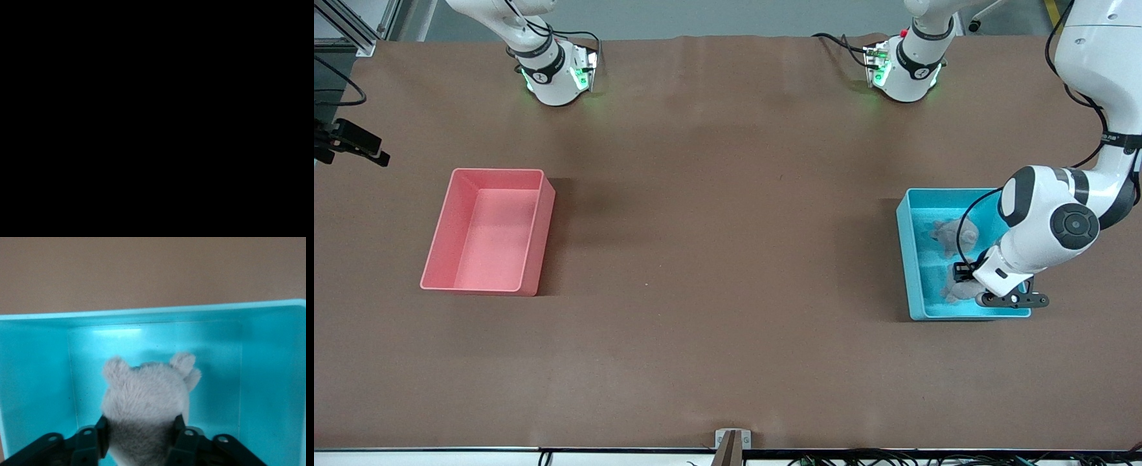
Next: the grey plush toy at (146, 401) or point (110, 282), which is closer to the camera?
The grey plush toy at (146, 401)
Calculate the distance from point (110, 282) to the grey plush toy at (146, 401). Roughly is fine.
6 in
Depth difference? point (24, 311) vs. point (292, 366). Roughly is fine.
4 in
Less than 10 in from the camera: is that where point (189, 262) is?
Yes
